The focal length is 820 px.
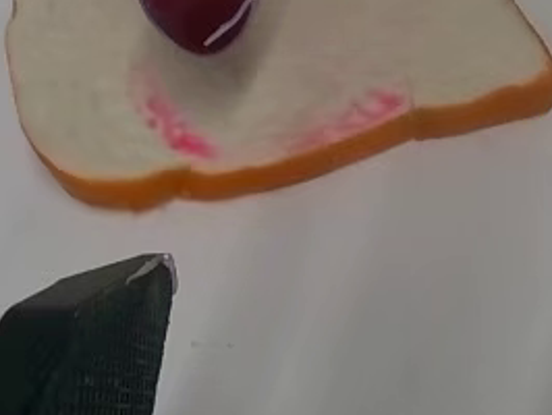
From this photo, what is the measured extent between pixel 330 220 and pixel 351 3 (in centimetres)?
6.6

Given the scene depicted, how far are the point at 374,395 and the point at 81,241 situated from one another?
3.21 inches

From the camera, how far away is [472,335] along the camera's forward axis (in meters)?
0.181

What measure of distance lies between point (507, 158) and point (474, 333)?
48mm

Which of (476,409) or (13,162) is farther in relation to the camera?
(13,162)

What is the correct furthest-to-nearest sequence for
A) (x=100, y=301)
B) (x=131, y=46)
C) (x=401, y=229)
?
(x=131, y=46), (x=401, y=229), (x=100, y=301)

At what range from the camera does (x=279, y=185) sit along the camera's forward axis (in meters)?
0.207

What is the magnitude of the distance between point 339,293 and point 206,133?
52 mm

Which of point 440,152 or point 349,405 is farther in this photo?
point 440,152

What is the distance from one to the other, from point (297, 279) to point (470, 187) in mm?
48

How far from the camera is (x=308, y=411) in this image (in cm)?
17.8

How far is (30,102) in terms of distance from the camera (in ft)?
0.733

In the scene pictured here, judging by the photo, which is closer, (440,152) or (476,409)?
(476,409)

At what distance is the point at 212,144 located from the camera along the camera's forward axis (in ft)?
0.676

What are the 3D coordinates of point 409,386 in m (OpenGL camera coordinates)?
(0.029, -0.039, -0.177)

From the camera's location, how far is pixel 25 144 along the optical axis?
0.741 ft

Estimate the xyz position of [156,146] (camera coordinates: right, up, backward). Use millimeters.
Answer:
(-29, 15, -208)

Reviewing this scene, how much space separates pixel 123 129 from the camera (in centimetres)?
21.2

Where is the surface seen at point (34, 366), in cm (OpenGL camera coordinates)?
(-2.0, -1.3, -7.1)

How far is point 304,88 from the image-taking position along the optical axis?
21.3 cm

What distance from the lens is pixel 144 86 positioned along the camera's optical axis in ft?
0.717

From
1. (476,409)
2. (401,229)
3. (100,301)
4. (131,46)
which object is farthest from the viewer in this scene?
(131,46)

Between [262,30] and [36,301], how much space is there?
6.16 inches
